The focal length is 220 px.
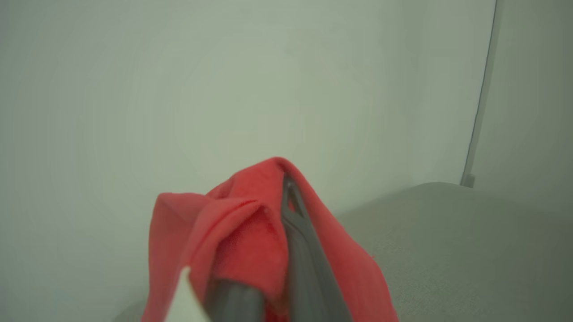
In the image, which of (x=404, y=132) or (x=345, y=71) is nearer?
(x=345, y=71)

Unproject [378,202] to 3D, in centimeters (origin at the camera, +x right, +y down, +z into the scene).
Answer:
(25.8, 7.0, 61.3)

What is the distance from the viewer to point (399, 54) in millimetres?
531

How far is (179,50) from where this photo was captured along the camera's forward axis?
33.3 centimetres

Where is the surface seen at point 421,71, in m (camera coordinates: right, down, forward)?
(0.364, -0.288, 0.576)

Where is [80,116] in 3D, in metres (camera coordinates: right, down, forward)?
(-0.298, -0.089, 0.303)

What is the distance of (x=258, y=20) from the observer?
369mm

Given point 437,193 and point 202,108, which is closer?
point 202,108

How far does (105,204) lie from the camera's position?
355 millimetres

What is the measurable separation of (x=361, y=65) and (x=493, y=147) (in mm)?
673

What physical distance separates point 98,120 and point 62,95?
0.167 ft

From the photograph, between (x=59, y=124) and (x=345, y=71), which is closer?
(x=59, y=124)

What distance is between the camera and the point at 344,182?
0.58 meters

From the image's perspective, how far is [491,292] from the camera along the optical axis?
0.30 meters

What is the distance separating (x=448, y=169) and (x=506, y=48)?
0.45 metres

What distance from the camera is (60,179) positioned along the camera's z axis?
1.031 feet

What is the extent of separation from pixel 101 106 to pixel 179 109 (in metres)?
0.11

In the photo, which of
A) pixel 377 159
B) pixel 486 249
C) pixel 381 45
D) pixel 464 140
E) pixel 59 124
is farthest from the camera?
pixel 464 140

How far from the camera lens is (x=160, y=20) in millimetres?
309

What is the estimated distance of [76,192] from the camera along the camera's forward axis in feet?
1.08

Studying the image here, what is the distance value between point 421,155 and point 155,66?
0.73 metres

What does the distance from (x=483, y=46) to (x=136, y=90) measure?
3.150ft

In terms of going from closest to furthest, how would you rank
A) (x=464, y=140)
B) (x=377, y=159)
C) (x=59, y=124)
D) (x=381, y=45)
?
(x=59, y=124), (x=381, y=45), (x=377, y=159), (x=464, y=140)
